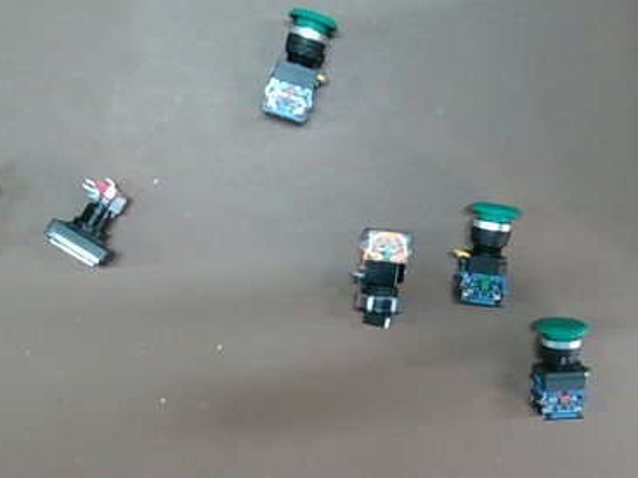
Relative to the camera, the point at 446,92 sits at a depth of 54.2 cm.
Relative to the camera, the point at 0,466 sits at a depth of 54.7 cm.
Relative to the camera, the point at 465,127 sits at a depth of 54.4 cm.
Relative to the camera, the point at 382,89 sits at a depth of 53.9 cm.
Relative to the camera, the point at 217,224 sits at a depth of 54.0 cm.
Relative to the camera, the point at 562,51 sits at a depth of 54.4 cm.
